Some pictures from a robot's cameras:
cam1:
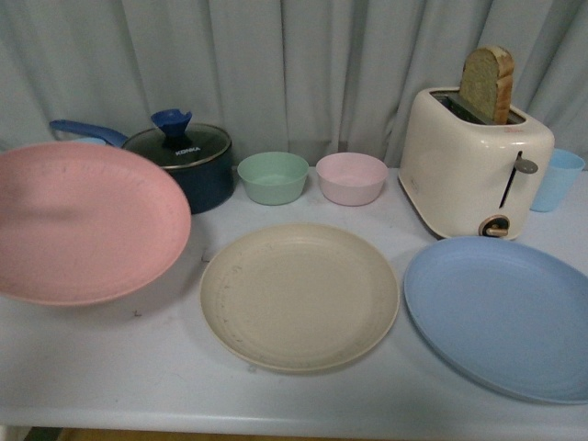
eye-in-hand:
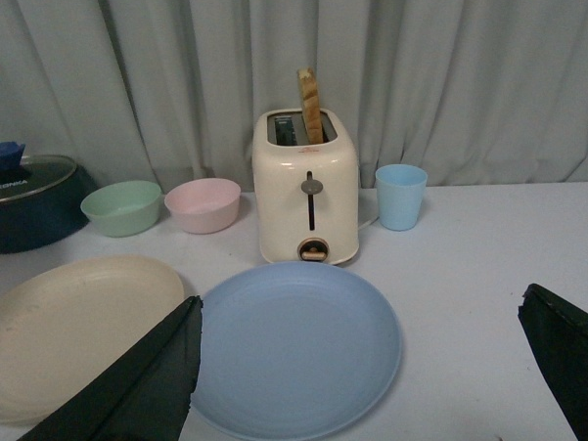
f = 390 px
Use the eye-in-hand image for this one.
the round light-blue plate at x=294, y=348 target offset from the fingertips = left by 0.029 m; down by 0.259 m; forward by 0.204 m
